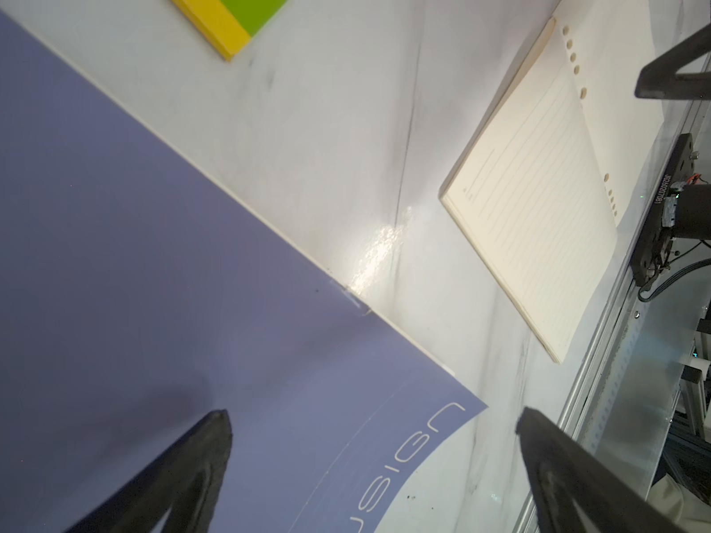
Which is more close to camera, point <669, 221> or point <173, 356>?
Answer:
point <173, 356>
Depth order question: does point <545, 114> come after point <656, 260> going away from the camera?
Answer:
no
What's the range from the camera to point <165, 257> (cm)? A rough figure will do.
Answer:
approximately 10 centimetres
So how far away from us is point <669, 170> in this picture (cm)? A rough figure will do.
Answer:
approximately 35 centimetres
What distance is point <83, 415> from the camera at (cm)? A rough figure will do.
Answer:
approximately 10 centimetres
